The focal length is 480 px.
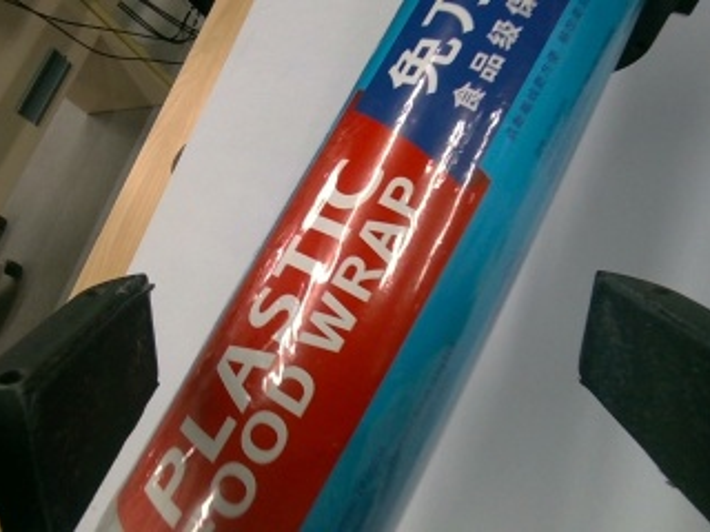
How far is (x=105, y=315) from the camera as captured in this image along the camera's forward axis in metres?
0.074

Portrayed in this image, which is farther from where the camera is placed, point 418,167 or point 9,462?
point 418,167

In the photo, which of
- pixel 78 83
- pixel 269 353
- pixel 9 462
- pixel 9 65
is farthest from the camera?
pixel 78 83

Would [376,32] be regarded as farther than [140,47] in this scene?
No

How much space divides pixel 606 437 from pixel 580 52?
0.157 m

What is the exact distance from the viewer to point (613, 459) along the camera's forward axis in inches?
7.85

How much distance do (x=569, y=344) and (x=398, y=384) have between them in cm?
15.1

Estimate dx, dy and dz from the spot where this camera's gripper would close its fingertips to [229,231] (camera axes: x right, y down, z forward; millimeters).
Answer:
(-92, -31, 229)

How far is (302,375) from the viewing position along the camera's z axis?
0.095 meters

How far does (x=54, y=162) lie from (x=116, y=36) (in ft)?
2.070

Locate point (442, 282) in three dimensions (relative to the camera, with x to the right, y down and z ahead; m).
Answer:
(0.018, 0.003, 0.102)

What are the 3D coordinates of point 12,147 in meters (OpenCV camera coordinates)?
(-0.861, -0.299, 1.126)

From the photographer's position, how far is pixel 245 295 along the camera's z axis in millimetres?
86

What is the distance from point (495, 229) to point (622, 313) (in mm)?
29

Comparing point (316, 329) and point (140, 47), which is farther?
point (140, 47)

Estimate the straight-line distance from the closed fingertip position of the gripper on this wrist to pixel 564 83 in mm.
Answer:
67

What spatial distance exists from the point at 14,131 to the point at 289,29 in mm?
1080

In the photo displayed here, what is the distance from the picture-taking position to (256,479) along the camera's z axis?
0.092m

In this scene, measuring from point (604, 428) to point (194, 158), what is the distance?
1.127 feet

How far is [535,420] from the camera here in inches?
8.50

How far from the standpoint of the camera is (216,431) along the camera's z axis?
79mm

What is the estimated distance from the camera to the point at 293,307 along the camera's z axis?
0.085 meters

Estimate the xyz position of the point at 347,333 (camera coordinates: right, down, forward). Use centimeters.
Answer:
(-0.2, 1.4, 9.7)

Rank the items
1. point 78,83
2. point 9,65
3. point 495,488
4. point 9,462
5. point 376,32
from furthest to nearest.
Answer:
point 78,83
point 9,65
point 376,32
point 495,488
point 9,462

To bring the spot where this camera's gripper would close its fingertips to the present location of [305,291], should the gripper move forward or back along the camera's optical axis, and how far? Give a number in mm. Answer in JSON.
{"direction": "back", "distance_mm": 29}

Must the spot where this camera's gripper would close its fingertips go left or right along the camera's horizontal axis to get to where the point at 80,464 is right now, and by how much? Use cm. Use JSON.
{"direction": "left", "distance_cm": 4.1}

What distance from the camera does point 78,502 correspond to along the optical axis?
2.67 inches
